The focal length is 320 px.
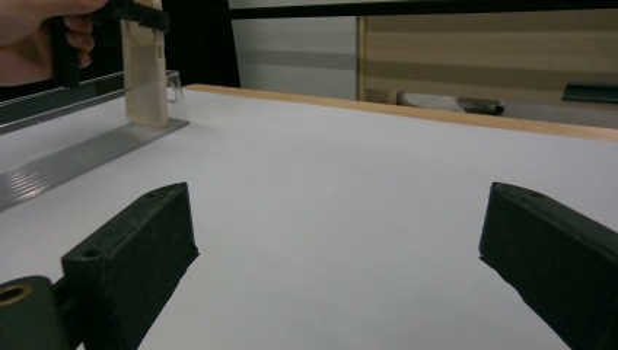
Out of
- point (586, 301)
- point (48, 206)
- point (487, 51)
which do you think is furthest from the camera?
point (487, 51)

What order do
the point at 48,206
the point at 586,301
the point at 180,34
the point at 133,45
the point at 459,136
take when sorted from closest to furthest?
the point at 586,301
the point at 48,206
the point at 459,136
the point at 133,45
the point at 180,34

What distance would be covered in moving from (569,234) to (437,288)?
13.9 centimetres

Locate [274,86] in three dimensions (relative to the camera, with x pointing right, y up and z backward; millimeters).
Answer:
(-189, 497, -1789)

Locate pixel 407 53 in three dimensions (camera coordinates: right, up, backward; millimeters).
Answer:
(435, 534, -1386)

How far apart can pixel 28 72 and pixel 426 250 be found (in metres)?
0.458

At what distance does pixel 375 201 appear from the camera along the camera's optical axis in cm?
26.8

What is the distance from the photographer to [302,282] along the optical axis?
0.202 metres

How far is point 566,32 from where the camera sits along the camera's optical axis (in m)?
1.083

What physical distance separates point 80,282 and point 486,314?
0.626ft

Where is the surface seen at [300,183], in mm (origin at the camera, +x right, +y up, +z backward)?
(-7, -8, -302)

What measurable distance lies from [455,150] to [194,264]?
10.80 inches

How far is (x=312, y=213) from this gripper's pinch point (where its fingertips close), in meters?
0.151

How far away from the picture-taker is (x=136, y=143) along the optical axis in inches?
15.71

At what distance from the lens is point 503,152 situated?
32.3 cm

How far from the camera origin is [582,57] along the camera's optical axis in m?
1.097

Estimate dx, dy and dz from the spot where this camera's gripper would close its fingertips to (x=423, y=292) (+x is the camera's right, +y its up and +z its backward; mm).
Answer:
(60, -64, -77)

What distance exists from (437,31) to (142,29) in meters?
1.222

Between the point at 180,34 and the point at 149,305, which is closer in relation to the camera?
the point at 149,305

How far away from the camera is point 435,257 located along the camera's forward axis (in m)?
0.212

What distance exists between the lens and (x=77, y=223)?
0.271 meters

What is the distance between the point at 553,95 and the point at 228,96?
49.75 inches

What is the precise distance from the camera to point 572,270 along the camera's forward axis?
6.5 cm

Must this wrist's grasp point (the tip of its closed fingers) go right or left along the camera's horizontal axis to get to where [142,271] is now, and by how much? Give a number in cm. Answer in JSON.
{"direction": "left", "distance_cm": 4.4}

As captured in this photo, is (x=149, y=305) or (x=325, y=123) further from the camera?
(x=325, y=123)

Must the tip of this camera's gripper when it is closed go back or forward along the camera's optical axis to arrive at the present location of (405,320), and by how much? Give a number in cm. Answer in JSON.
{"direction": "forward", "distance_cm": 6.2}

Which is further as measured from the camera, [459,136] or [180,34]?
[180,34]
